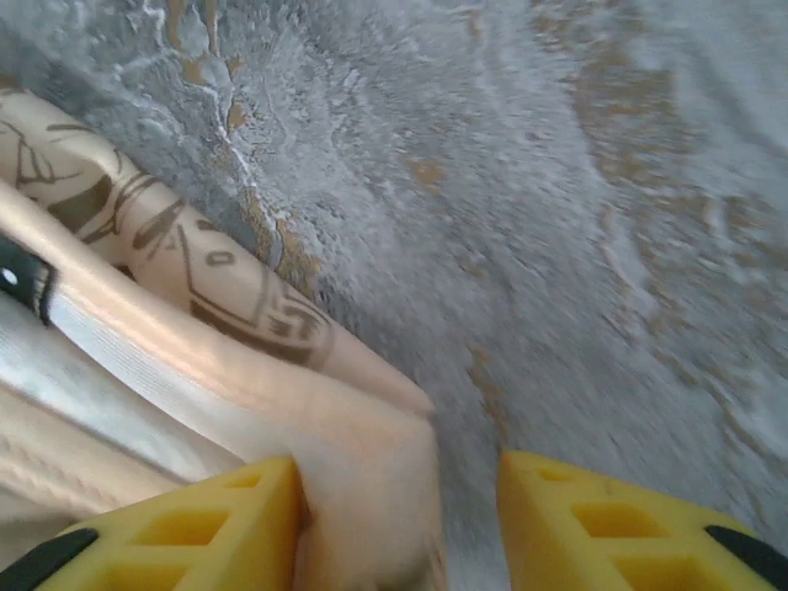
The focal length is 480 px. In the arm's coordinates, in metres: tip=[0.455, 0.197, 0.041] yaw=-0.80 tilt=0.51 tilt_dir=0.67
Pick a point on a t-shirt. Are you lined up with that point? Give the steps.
T-shirt: at (185, 320)
Spot straight below the gripper: (401, 478)
Gap right in the picture ~ -0.039 m
Gap up in the picture ~ 0.031 m
Picture right, in the arm's axes = (cos(yaw), sin(yaw)) = (cos(-0.80), sin(-0.80)) = (0.697, -0.717)
Picture up, in the arm's axes = (-sin(yaw), cos(yaw)) = (0.717, 0.697)
Move = gap right * picture right + gap up * picture up = -0.039 * (0.697, -0.717) + 0.031 * (0.717, 0.697) = (-0.005, 0.050) m
Target = tip + move = (0.455, 0.197) + (-0.005, 0.050) = (0.450, 0.247) m
Length of the move = sqrt((-0.005)**2 + 0.050**2) = 0.050 m
Lined up (within 0.02 m)? 0.050 >= 0.02, so no
